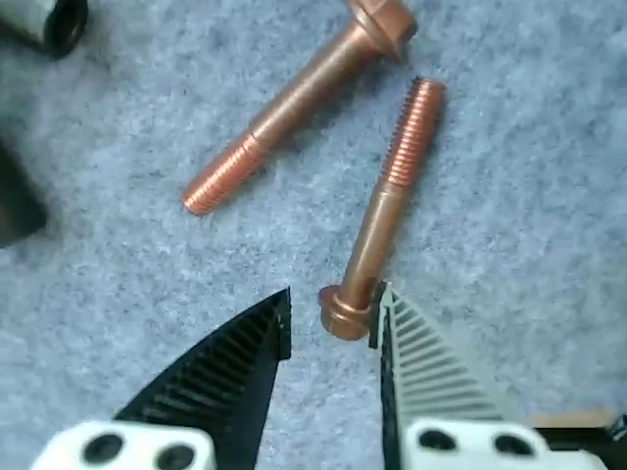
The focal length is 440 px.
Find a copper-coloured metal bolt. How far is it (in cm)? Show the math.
Location: (378, 225)
Edge pixels: (336, 336), (423, 78)
Size in the image = √((423 − 336)² + (336 − 78)²) = 272 px
True size ≈ 7.4 cm
Depth = focal length × true size ÷ size in the image = 440 × 7.4 ÷ 272 = 12.0 cm
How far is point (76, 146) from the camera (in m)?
0.12
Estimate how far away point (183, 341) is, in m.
0.15
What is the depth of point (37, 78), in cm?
10.9
